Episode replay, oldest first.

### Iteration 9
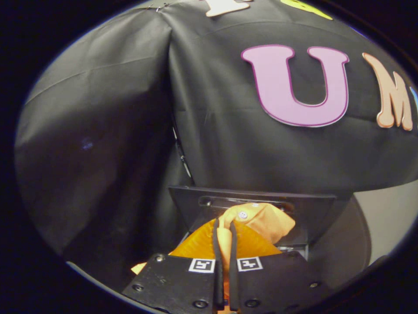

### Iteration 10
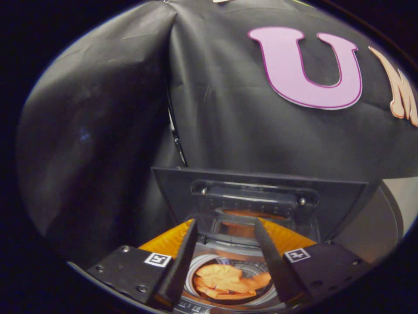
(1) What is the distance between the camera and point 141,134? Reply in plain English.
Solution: The depth is 324 mm.
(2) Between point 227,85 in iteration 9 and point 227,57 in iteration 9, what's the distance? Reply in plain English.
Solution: Straight line: 107 mm.
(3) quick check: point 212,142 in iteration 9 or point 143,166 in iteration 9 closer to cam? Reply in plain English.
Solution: That would be point 143,166 in iteration 9.
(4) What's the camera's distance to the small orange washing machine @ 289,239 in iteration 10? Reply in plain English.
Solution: It's roughly 80 mm from the lens.
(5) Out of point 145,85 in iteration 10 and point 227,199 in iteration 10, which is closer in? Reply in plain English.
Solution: point 227,199 in iteration 10
